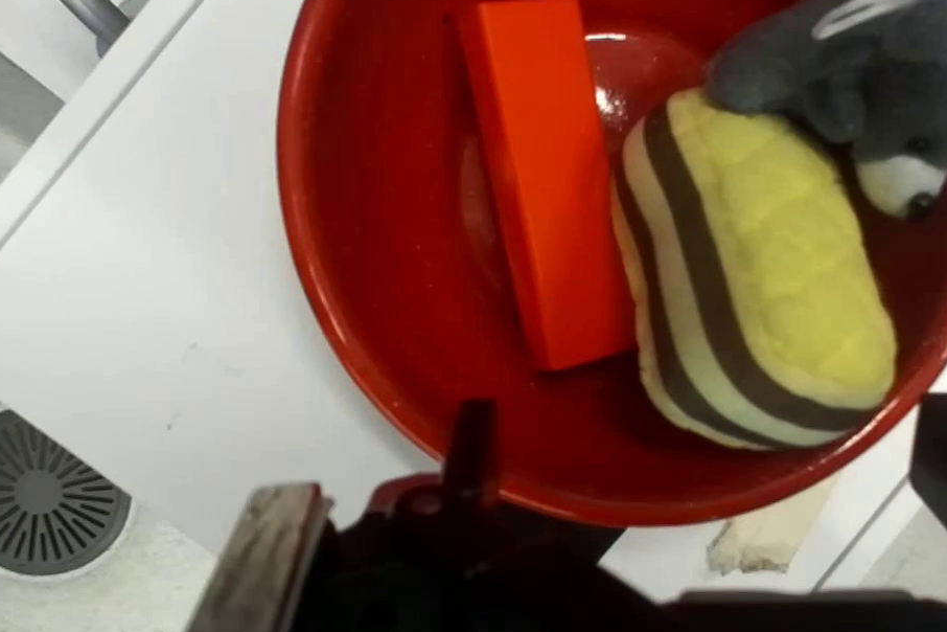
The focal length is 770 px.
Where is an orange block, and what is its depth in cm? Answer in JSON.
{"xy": [523, 37], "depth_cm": 19.2}
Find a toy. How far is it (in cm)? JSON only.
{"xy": [764, 324], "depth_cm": 16.0}
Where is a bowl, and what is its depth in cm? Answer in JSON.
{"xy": [384, 183], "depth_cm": 19.0}
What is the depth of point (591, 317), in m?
0.202
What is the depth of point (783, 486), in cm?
17.9
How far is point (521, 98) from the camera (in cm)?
19.2
